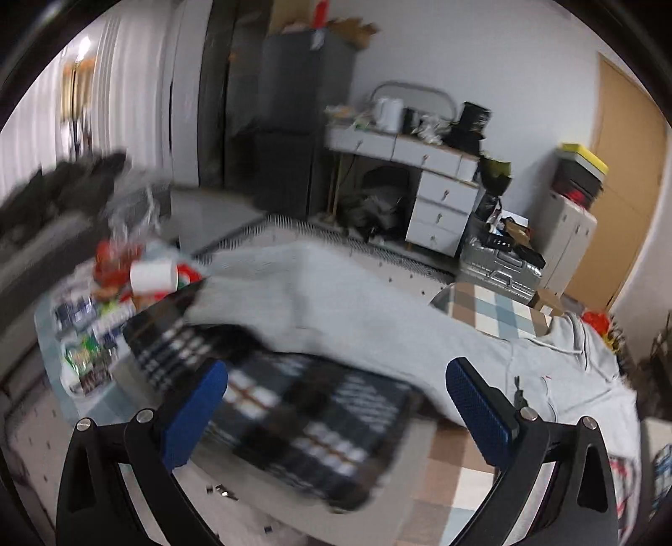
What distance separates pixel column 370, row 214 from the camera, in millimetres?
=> Close to 1400 millimetres.
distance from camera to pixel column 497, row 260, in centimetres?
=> 92.9 centimetres or so.
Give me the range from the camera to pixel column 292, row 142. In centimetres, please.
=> Somewhere near 127.0 centimetres.
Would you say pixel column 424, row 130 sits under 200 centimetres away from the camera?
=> yes
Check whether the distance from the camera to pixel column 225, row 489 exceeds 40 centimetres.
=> no
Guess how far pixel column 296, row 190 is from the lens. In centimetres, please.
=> About 144.6 centimetres from the camera.
